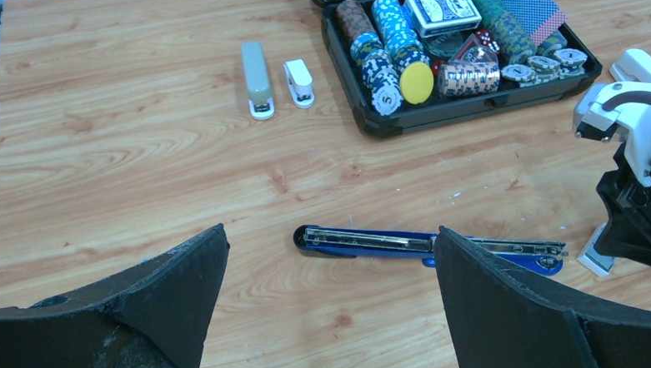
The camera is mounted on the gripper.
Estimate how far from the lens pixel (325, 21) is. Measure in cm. 49.1cm
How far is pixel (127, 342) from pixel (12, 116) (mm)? 523mm
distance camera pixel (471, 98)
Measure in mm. 428mm
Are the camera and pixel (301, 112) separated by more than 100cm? no
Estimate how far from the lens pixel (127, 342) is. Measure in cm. 7.6cm
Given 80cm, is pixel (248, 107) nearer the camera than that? yes
